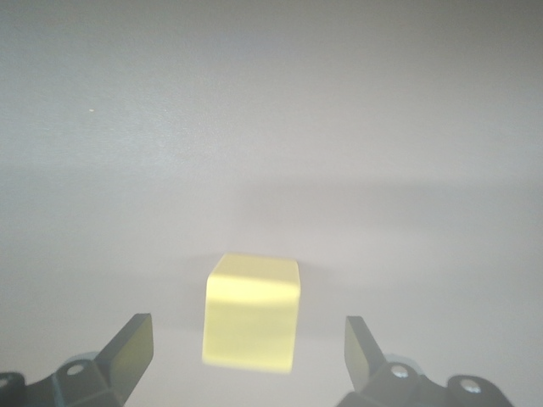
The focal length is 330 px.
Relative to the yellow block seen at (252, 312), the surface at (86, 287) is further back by 6.0 cm.
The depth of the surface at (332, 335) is 22.6 cm.
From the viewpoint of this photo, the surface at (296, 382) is 23.1 cm away.
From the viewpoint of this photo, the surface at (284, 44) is 20.4 cm away.
